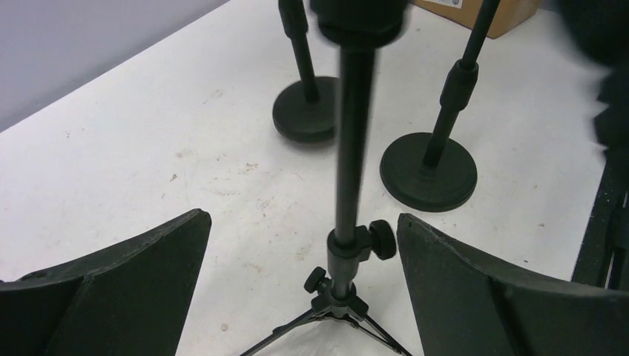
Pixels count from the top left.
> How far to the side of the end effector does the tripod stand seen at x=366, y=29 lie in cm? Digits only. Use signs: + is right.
+1.7
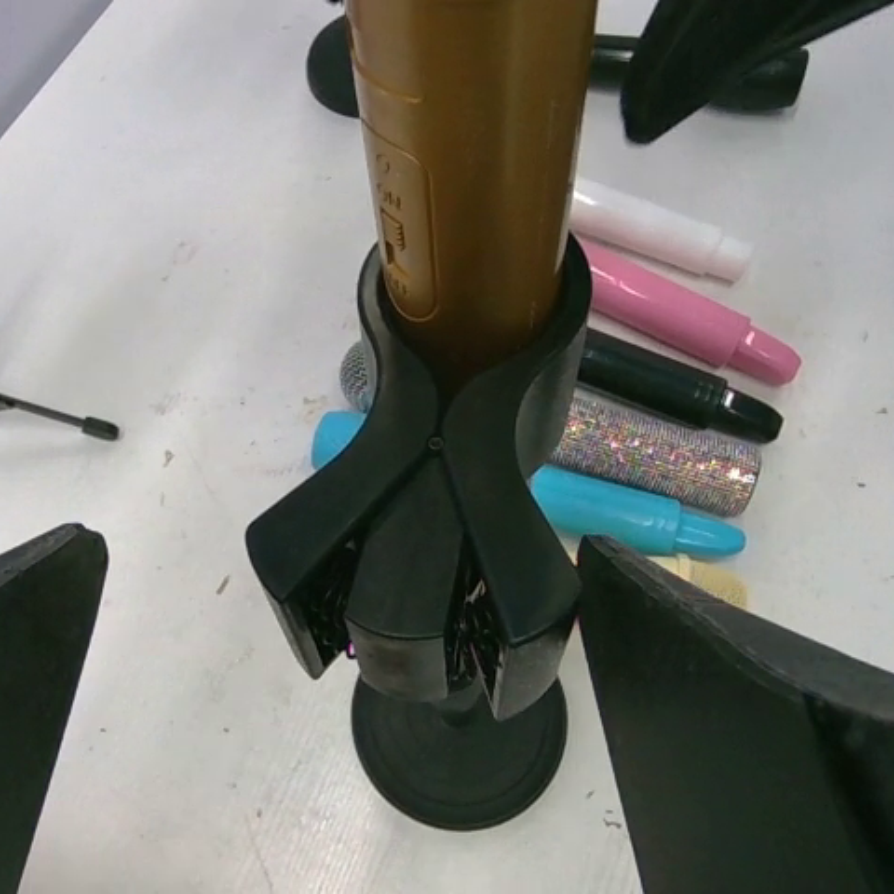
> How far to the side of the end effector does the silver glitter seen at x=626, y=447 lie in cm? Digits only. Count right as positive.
+14.5
